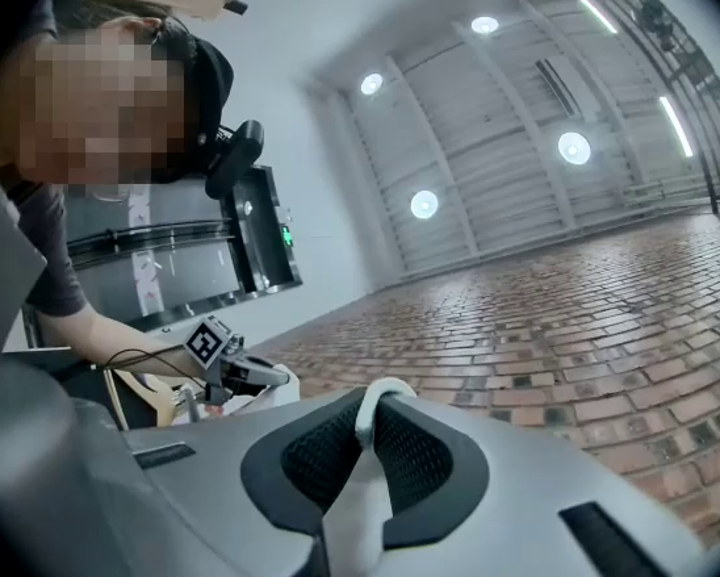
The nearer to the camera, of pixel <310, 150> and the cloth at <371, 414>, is the cloth at <371, 414>.
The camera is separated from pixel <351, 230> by 3.86 metres.
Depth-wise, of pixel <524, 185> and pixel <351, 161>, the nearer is pixel <524, 185>.
